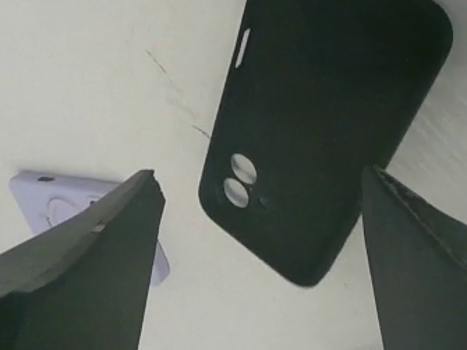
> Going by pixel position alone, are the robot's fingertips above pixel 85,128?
no
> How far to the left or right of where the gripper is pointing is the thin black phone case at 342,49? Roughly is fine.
right: 3 cm
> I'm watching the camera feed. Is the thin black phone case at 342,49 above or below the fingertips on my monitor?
above
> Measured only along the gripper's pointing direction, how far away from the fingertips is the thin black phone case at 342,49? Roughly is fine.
~6 cm
